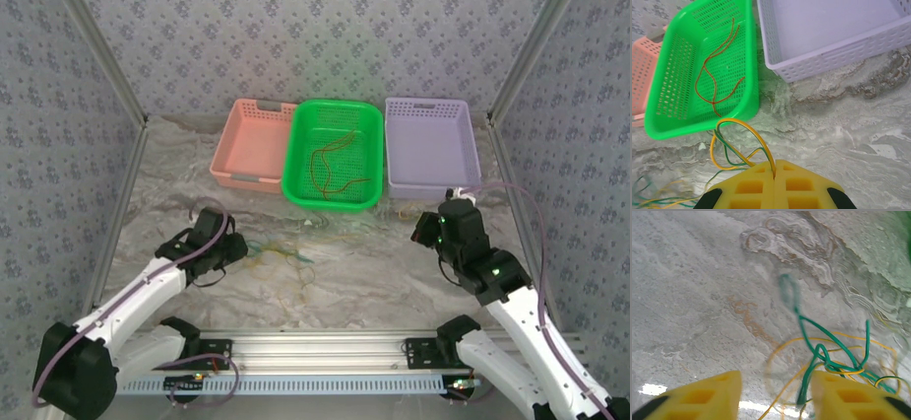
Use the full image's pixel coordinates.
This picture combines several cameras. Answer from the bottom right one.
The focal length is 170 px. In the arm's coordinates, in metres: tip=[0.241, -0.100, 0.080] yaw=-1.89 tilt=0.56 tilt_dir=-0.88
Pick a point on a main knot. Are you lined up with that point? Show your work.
Main knot: pixel (828, 359)
Going straight down, the gripper lands at: (752, 355)
Error right in the image ≈ 0.082 m
Error up in the image ≈ -0.010 m
Image right, in the arm's axes = (cos(yaw), sin(yaw)) = (cos(-1.89), sin(-1.89)) = (-0.314, -0.949)
Image up, in the arm's axes = (-sin(yaw), cos(yaw)) = (0.949, -0.314)
Move = error right * image right + error up * image up = 0.082 * (-0.314, -0.949) + (-0.010) * (0.949, -0.314) = (-0.035, -0.075) m
New position = tip + move = (0.241, -0.100) + (-0.035, -0.075) = (0.206, -0.175) m
Length of the move = sqrt((-0.035)^2 + (-0.075)^2) = 0.083 m
Lined up (within 0.02 m)? 0.083 >= 0.02, so no
